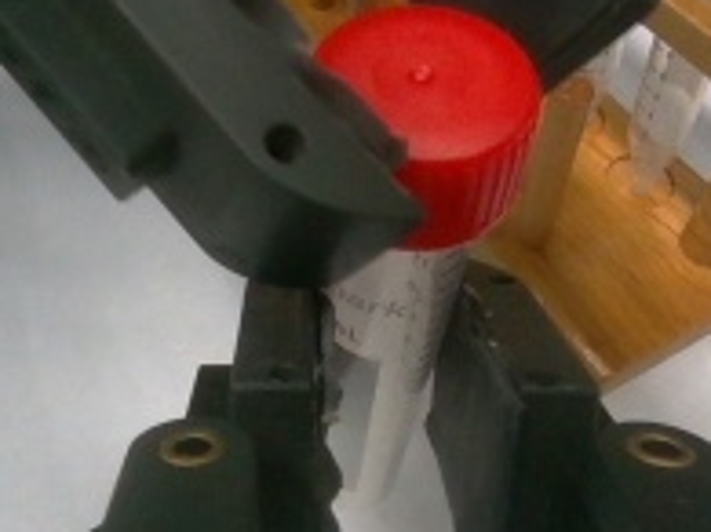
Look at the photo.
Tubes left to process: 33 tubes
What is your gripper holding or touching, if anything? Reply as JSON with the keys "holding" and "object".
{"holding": true, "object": "clear plastic tube with a red screw cap"}
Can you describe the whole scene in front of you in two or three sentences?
A clear plastic tube with a red screw cap and handwriting on its side stands between dark gripper fingers, with another dark jaw-like part against the cap from the upper left. Behind it on the right is a wooden rack with other clear tubes. The surface below is pale grey or white.
I want to know how far the point at 585,406 is from the camera. Answer in meters.
0.073 metres.
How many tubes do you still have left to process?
I have 33 tubes left to process.
Find the distance between the red cap at pixel 435,92 and the camera. Answer in meters.
0.055 metres.
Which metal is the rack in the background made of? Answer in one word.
Wood
